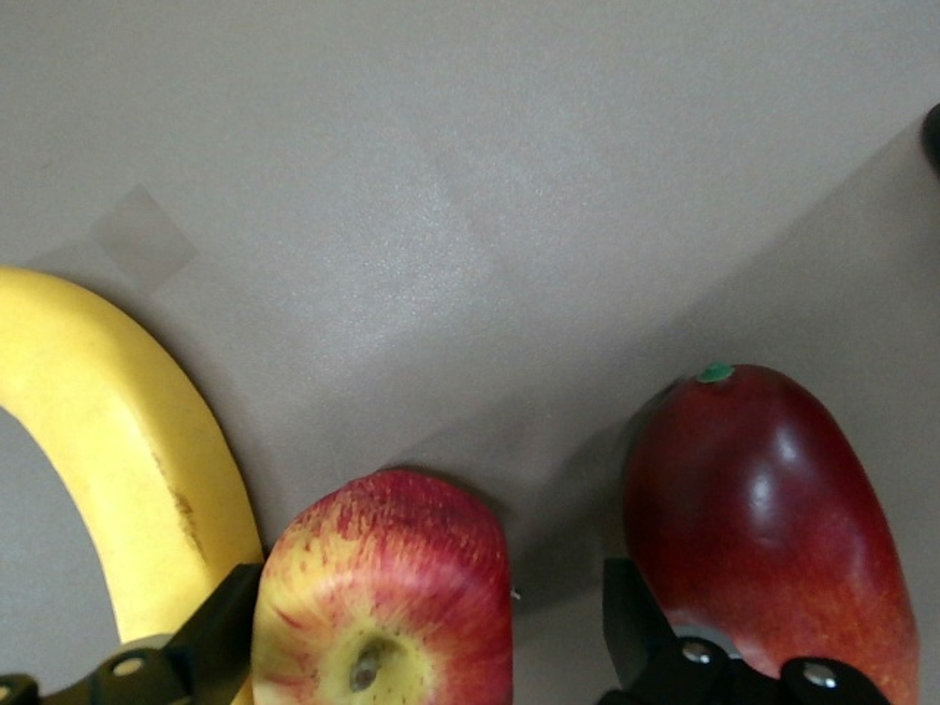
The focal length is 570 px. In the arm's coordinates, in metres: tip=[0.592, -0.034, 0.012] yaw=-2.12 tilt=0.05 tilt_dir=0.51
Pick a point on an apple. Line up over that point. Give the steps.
Apple: at (385, 595)
Where the gripper would land: (438, 574)
Gap right in the image ≈ -0.008 m
Gap up in the image ≈ 0.010 m, ignoring height (the point only appears below the landing spot because of the viewpoint)
Image right, in the arm's axes = (cos(yaw), sin(yaw)) = (cos(-2.12), sin(-2.12)) = (-0.522, -0.853)
Image up, in the arm's axes = (-sin(yaw), cos(yaw)) = (0.853, -0.522)
Move = gap right · image right + gap up · image up = -0.008 · (-0.522, -0.853) + 0.010 · (0.853, -0.522) = (0.013, 0.002) m
Goal = tip + move = (0.592, -0.034) + (0.013, 0.002) = (0.605, -0.032) m
Length of the move = √(0.013² + 0.002²) = 0.013 m
Already lined up (within 0.02 m)? 0.013 < 0.02, so yes
